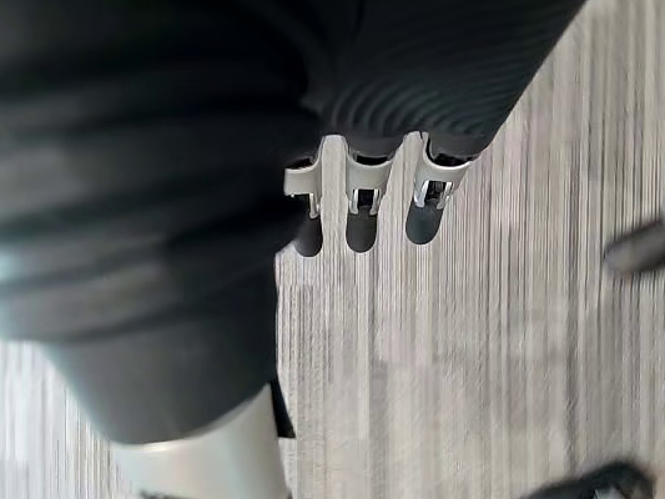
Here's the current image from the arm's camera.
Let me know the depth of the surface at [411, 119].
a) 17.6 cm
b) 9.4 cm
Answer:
b) 9.4 cm
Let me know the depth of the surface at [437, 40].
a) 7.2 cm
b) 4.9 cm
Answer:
a) 7.2 cm
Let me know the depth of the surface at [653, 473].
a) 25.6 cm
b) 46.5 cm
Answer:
b) 46.5 cm
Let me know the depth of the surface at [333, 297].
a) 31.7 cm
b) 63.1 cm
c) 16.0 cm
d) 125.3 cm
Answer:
b) 63.1 cm
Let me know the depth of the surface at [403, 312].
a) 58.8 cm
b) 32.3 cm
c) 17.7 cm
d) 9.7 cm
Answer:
a) 58.8 cm
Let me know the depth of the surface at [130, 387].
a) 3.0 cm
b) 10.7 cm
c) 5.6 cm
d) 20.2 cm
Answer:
c) 5.6 cm
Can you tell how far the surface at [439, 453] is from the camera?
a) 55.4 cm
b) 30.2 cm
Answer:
a) 55.4 cm
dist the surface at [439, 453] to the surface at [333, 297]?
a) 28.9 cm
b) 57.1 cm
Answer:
a) 28.9 cm
